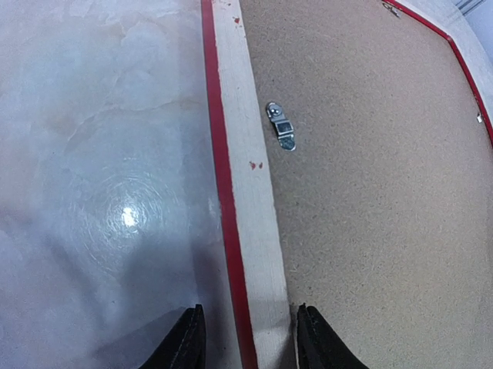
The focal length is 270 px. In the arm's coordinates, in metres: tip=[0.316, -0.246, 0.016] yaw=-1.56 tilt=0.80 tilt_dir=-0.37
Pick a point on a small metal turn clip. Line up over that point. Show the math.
Small metal turn clip: at (281, 137)
Going straight down, the gripper lands at: (250, 319)
Gap right in the picture ≈ 0.016 m
Gap up in the picture ≈ 0.075 m
Picture right, in the arm's axes = (cos(yaw), sin(yaw)) = (cos(-1.56), sin(-1.56)) = (0.011, -1.000)
Picture up, in the arm's axes = (-sin(yaw), cos(yaw)) = (1.000, 0.011)
Move = gap right × picture right + gap up × picture up = 0.016 × (0.011, -1.000) + 0.075 × (1.000, 0.011) = (0.075, -0.015) m
Target = tip + move = (0.316, -0.246) + (0.075, -0.015) = (0.391, -0.261) m
Length of the move = √(0.075² + (-0.015)²) = 0.076 m
Lined up before the move (within 0.02 m)? 0.076 ≥ 0.02, so no
